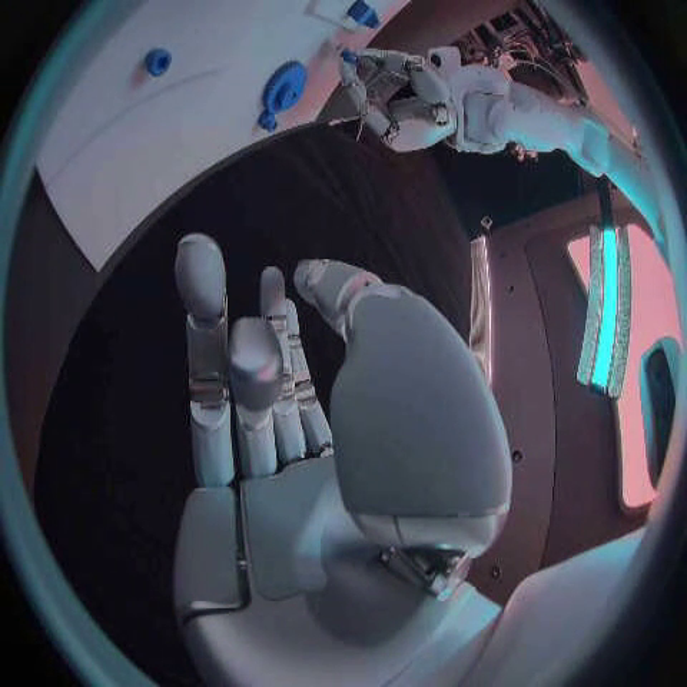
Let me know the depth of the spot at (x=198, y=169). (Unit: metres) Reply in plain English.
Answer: The estimated depth of the spot at (x=198, y=169) from the camera is 0.147 m.
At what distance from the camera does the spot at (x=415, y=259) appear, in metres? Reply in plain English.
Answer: The image puts the spot at (x=415, y=259) at a depth of 1.271 m.
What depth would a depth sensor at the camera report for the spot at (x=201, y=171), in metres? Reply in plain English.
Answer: The estimated depth of the spot at (x=201, y=171) from the camera is 0.153 m.
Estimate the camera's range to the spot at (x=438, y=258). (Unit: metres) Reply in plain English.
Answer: Seen from the camera, the spot at (x=438, y=258) lies at a depth of 1.601 m.
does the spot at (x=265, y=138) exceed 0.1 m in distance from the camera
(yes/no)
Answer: yes
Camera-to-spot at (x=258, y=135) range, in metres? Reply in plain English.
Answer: From the lens, the spot at (x=258, y=135) is about 0.192 m away.
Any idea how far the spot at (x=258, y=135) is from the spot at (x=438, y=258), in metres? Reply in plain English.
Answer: The estimated distance from the spot at (x=438, y=258) to the spot at (x=258, y=135) is 1.794 m.
